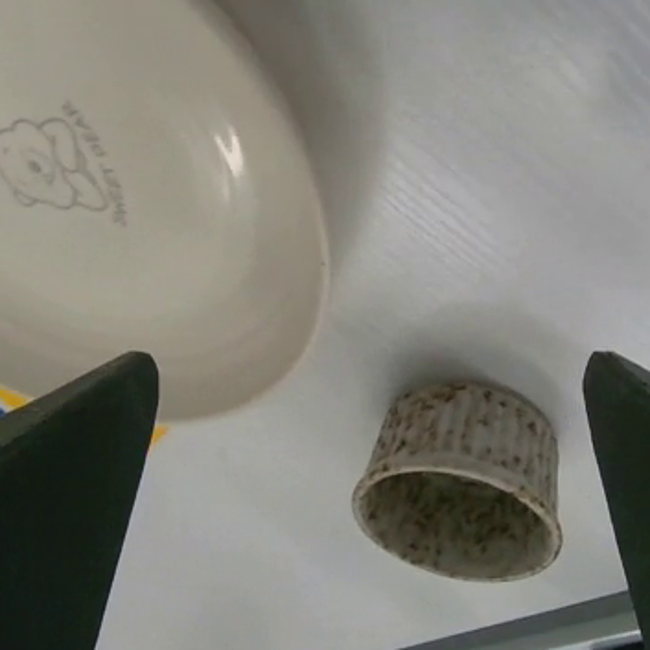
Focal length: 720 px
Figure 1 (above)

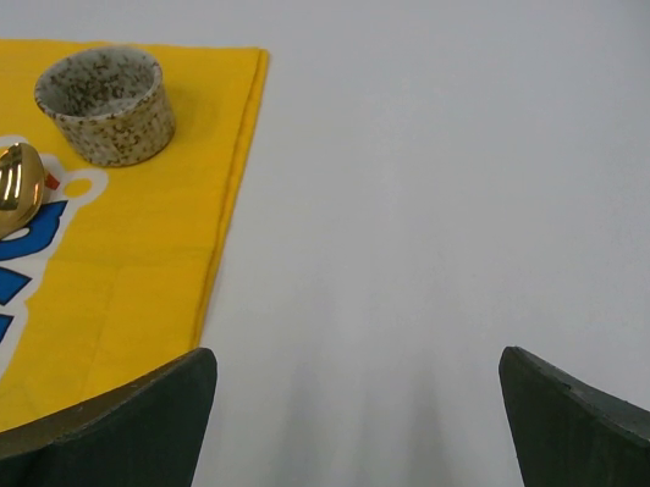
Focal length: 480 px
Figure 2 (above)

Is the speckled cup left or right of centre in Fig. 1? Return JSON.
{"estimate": "right"}
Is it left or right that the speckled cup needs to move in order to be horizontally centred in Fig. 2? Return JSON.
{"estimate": "right"}
